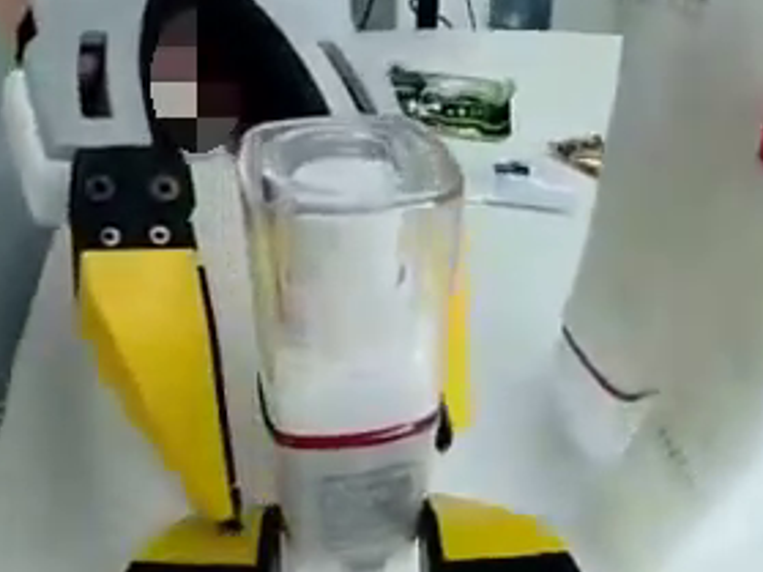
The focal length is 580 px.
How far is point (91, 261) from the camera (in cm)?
8.9
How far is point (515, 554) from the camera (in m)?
0.082
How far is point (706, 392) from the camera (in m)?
0.102
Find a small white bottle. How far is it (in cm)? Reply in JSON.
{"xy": [351, 198], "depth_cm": 6.9}
